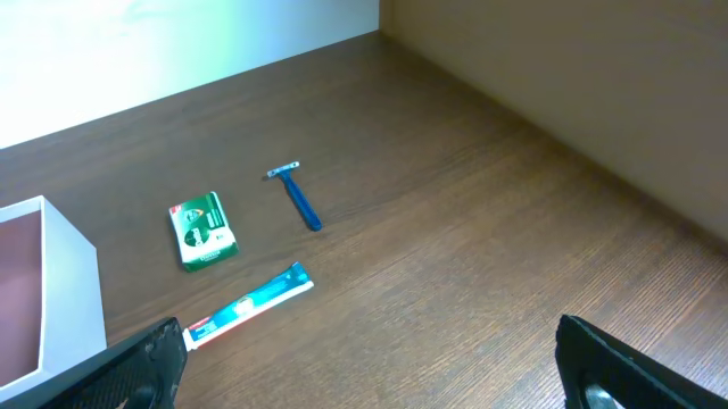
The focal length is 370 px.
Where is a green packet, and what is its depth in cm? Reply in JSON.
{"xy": [206, 239], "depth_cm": 40.2}
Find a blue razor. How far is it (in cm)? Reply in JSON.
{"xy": [281, 172], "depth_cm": 50.2}
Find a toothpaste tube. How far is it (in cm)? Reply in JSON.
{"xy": [291, 283], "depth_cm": 38.4}
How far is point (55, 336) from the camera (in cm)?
27.6
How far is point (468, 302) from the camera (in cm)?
37.6
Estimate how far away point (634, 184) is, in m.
0.483
